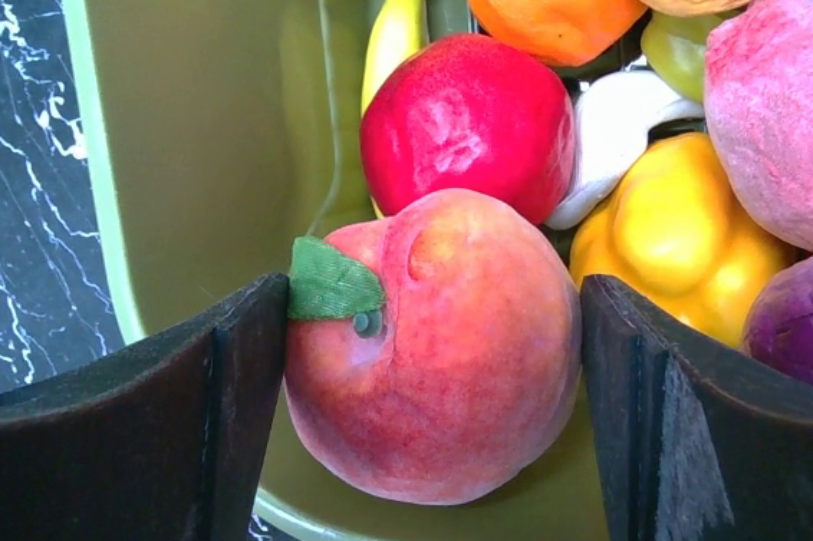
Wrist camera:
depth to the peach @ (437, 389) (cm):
11.8
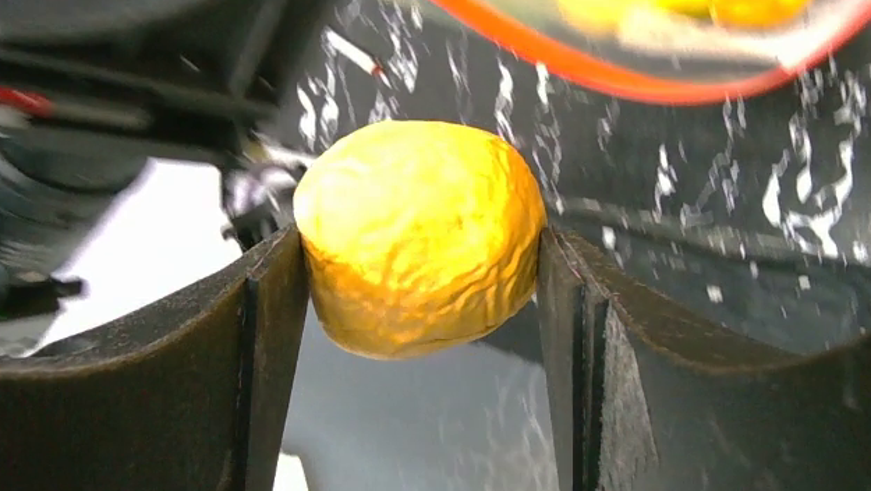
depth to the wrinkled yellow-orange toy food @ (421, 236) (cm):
12.4
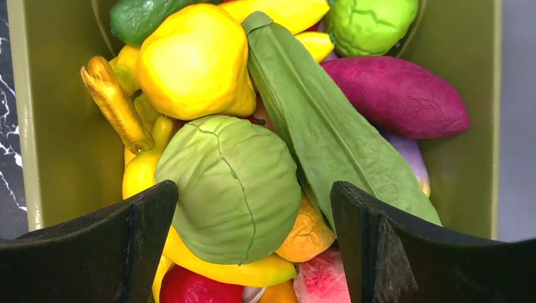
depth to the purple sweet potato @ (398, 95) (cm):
18.3
